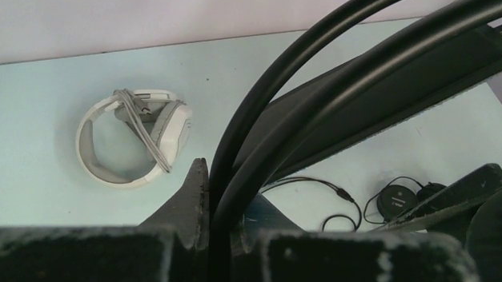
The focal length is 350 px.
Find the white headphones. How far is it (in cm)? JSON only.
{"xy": [142, 105], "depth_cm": 58.8}
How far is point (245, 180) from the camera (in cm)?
8.1
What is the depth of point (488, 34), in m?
0.077
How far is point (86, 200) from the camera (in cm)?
60.0
